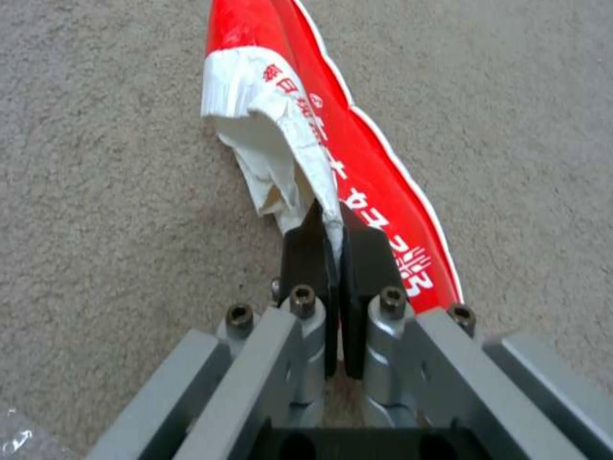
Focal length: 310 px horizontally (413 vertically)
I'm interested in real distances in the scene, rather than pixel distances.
Q1. If I drew a straight line from pixel (x=108, y=75) to pixel (x=79, y=139), how long would it be?
A1. Roughly 0.035 m

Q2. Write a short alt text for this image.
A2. Black gripper jaws at the edge of a red and white wrapper lying on carpet.

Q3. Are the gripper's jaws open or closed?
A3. Closed, or nearly so

Q4. I'd like the distance from the camera to pixel (x=108, y=75).
A4. Roughly 0.175 m

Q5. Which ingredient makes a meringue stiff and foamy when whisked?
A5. Egg whites

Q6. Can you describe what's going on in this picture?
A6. A gripper with black jaws and grey metal arms is reaching down to a crumpled red and white wrapper on a beige carpet. The jaws are together at the wrapper's white, folded edge. A bit of clear, shiny plastic shows in the bottom left corner.

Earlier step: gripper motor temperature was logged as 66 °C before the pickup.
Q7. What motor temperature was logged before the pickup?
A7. 66 °C

Q8. Estimate the true distance between the wrapper at pixel (x=357, y=159) and pixel (x=106, y=329).
A8. Roughly 0.130 m

Q9. What's the camera's distance to the wrapper at pixel (x=357, y=159)?
A9. Roughly 0.160 m

